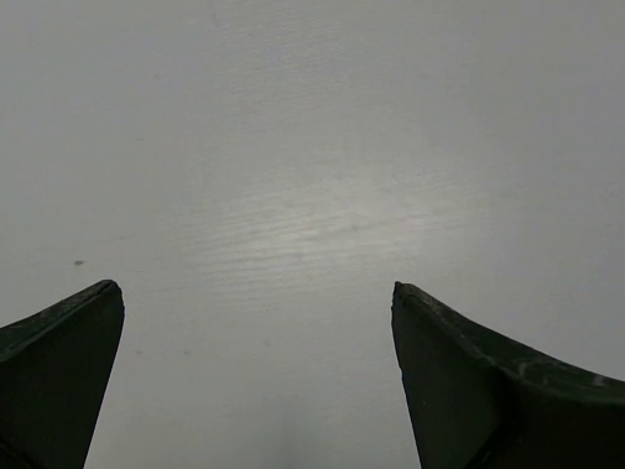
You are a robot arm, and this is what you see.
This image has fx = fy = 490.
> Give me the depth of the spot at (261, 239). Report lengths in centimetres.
The distance between the lens and the spot at (261, 239) is 33.7 centimetres.
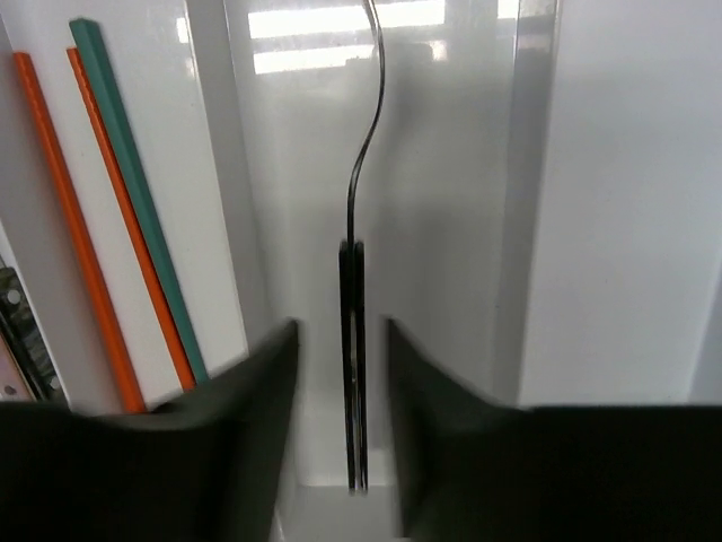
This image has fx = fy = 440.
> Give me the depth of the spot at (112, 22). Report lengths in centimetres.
The distance between the lens and the spot at (112, 22) is 15.1 centimetres.
